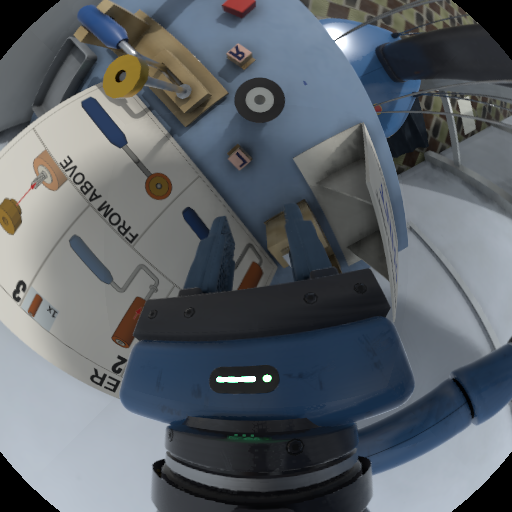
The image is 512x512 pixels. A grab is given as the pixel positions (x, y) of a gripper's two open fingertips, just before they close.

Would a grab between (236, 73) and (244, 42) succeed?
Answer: No

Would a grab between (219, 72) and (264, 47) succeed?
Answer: Yes

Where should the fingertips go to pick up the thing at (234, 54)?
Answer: [[227, 67], [253, 48]]

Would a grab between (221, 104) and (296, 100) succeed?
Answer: Yes

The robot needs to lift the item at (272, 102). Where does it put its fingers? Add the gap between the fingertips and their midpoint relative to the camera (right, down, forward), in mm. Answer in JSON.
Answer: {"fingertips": [[225, 99], [292, 109]], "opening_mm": 62, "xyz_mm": [3, -141, 140]}

